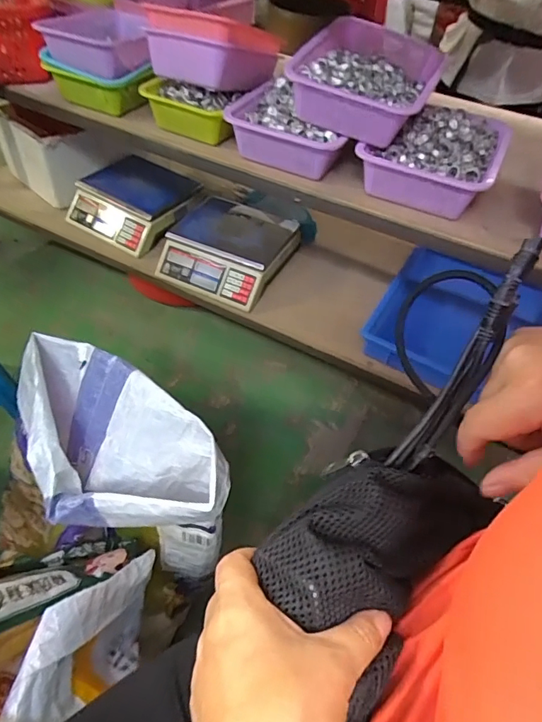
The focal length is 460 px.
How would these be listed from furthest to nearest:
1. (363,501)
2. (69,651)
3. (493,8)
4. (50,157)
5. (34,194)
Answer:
1. (34,194)
2. (50,157)
3. (493,8)
4. (69,651)
5. (363,501)

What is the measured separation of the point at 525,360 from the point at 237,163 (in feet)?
2.454

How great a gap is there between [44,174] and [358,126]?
97.3 centimetres

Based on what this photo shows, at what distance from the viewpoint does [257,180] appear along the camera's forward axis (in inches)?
33.87

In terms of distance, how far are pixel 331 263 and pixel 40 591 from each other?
1.083 m

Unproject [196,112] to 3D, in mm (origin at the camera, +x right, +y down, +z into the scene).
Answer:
(-135, -453, 841)

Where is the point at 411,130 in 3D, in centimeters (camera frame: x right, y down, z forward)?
(23.9, -39.2, 78.3)

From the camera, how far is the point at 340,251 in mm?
1323

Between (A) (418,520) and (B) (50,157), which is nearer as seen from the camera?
(A) (418,520)

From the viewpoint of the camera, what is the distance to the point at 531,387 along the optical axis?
236 millimetres

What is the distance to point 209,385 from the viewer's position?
125.7cm

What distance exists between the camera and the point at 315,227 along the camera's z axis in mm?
1283

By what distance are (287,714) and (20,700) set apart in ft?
1.035

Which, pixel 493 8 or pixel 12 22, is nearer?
pixel 12 22

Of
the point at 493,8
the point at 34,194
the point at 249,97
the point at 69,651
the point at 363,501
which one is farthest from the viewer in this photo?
the point at 34,194

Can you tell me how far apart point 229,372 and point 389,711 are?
1083mm

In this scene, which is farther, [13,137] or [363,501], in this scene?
[13,137]

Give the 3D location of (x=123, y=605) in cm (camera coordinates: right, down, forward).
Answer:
(-15.9, 26.2, 49.5)

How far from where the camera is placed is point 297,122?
0.803 meters

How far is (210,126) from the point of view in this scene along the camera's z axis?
33.47 inches

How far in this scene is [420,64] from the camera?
32.94 inches

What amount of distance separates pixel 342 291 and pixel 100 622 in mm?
974

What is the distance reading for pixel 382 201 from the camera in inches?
31.26
